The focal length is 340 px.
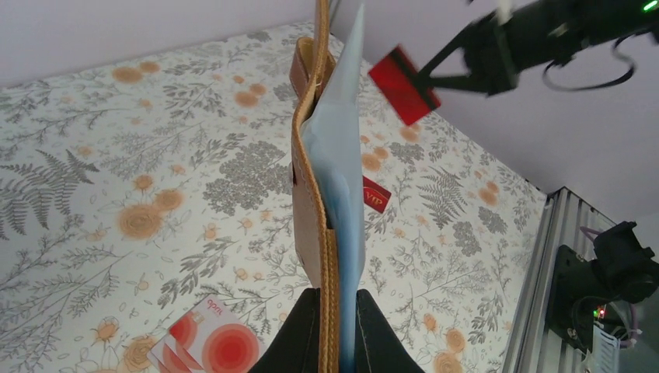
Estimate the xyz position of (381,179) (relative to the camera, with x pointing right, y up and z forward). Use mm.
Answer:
(87, 11, 572)

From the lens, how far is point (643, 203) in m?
0.71

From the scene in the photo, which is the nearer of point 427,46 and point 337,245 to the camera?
point 337,245

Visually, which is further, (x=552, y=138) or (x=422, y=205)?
(x=552, y=138)

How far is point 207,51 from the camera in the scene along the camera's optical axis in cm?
61.8

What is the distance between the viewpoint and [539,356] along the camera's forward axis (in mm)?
461

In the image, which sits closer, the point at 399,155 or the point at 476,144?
the point at 399,155

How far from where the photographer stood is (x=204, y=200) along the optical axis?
1.398 feet

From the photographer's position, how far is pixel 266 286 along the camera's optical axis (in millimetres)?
386

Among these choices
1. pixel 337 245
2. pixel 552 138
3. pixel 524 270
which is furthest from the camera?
pixel 552 138

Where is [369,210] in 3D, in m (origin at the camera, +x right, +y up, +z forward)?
(0.059, -0.039, 0.516)

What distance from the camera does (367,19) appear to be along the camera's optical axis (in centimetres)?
84.5

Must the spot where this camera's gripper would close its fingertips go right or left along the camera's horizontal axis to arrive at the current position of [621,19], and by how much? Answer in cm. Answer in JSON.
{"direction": "right", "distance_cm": 22.4}

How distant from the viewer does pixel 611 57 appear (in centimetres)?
62.4

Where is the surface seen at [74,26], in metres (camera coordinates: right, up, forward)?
(-0.343, 0.212, 0.445)

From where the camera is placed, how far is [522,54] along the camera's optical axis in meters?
0.30

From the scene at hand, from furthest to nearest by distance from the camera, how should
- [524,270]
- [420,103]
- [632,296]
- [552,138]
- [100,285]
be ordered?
[552,138]
[524,270]
[632,296]
[420,103]
[100,285]

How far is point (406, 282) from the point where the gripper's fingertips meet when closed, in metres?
0.39

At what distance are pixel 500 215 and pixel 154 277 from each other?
577 millimetres

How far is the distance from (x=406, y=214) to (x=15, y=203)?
491mm

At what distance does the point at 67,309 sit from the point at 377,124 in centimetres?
54.3

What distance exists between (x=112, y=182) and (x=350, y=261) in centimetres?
41.6

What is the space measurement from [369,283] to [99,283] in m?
0.30

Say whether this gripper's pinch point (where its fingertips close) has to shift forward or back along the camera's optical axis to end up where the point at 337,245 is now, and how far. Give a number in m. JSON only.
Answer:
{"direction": "back", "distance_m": 0.017}

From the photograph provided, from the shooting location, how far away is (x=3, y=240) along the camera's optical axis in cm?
32.1

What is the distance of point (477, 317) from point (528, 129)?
1.626ft

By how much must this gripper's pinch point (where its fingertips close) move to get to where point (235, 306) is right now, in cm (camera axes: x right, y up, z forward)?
(-10.5, -9.6, 26.5)
